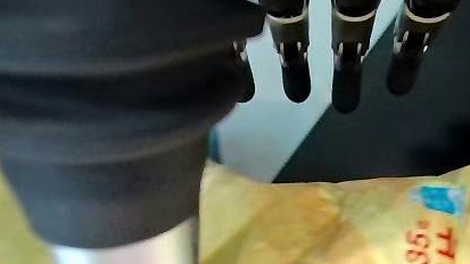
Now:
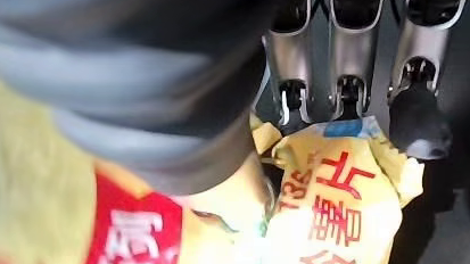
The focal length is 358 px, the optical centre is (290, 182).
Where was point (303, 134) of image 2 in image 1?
moved
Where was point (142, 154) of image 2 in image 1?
moved
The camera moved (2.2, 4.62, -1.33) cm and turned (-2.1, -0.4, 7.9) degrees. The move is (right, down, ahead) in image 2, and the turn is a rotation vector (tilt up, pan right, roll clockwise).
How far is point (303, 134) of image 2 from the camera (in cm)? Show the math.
Match in image 1: it moved, so can't triangulate
Depth by eye: about 12.8 cm
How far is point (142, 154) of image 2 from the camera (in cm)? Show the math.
Match in image 1: it moved, so can't triangulate
Depth by eye: about 6.5 cm
